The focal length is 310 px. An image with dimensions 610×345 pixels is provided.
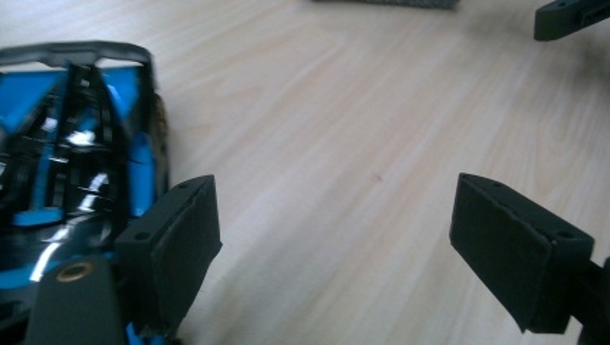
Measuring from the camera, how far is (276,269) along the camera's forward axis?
0.137m

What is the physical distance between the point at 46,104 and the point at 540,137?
0.276 m

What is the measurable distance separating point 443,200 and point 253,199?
0.102 meters

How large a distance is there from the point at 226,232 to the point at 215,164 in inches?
1.46

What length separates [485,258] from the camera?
76mm

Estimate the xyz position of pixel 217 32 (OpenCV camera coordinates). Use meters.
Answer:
(-0.060, -0.097, 0.214)

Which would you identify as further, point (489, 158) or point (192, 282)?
point (489, 158)

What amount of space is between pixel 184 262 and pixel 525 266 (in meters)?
0.071

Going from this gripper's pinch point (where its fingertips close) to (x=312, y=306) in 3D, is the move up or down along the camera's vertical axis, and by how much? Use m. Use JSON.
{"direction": "down", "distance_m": 0.049}

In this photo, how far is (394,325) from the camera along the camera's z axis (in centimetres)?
13.2

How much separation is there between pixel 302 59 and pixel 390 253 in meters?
0.138

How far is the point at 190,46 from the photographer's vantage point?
0.202 meters

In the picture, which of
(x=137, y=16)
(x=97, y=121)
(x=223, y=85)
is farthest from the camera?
(x=137, y=16)

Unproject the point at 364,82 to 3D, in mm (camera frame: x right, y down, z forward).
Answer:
(40, -61, 209)

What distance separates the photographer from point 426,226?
15.9 cm

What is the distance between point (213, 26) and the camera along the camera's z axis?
0.216 meters

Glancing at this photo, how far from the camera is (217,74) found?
193 mm

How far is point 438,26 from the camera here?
261mm

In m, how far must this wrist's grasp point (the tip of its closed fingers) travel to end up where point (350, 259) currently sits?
0.046

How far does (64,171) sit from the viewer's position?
0.382ft

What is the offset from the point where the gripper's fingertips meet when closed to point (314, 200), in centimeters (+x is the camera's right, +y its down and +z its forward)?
(-0.5, 0.6, 4.4)

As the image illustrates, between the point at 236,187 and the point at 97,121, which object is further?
the point at 236,187

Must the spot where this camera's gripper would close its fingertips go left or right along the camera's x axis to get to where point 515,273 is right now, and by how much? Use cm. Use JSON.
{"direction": "right", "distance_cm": 3.5}

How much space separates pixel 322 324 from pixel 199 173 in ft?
0.297

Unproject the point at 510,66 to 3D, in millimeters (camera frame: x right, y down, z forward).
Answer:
(163, -85, 247)

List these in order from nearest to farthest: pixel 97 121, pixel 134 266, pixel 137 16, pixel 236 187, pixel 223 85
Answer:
pixel 134 266, pixel 97 121, pixel 236 187, pixel 223 85, pixel 137 16

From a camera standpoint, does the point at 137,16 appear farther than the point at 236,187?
Yes
